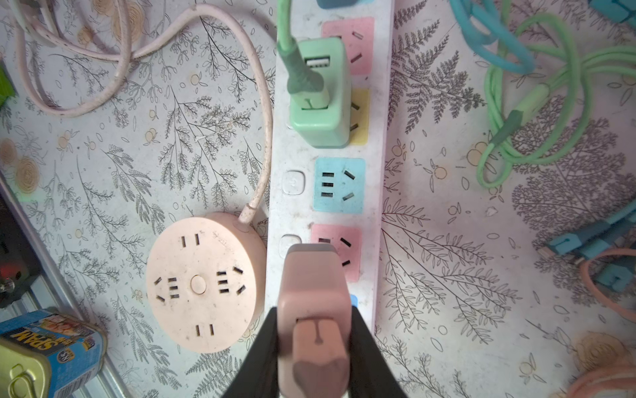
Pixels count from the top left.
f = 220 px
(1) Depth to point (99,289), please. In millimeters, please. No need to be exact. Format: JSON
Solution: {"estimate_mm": 235}
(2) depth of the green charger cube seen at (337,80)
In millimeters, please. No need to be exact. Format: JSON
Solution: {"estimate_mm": 101}
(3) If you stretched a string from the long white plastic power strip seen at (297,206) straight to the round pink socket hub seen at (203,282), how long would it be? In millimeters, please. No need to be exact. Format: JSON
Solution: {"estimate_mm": 96}
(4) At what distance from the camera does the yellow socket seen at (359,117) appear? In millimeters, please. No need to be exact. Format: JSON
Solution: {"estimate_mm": 144}
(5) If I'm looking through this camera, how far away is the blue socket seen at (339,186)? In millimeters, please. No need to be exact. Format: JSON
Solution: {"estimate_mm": 148}
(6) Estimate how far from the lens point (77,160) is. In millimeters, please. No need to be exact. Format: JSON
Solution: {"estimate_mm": 238}
